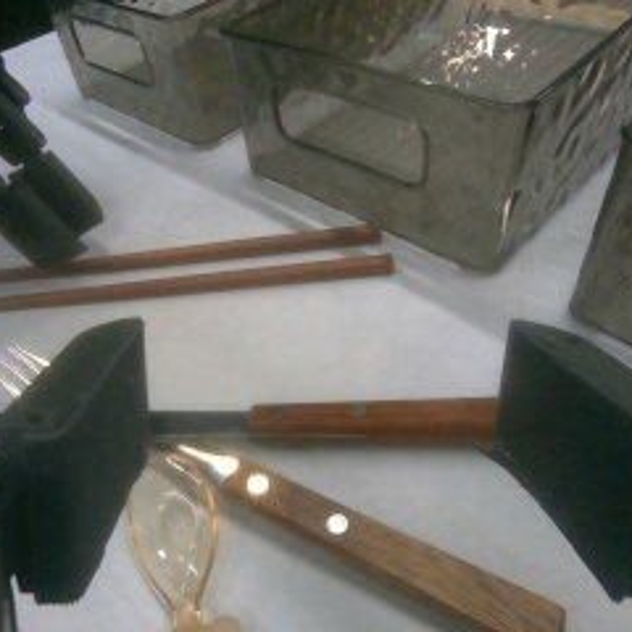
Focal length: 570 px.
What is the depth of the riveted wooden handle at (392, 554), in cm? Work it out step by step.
Physical size ≈ 1.3 cm
Endpoints: (381, 579), (402, 534)
Apparent size = √((402 - 381)² + (579 - 534)²) = 50 px
Depth = focal length × physical size / apparent size = 570 × 1.3 / 50 = 14.8 cm
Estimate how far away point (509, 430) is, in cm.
9.5
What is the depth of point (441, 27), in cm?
39.6
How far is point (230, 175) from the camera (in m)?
0.320
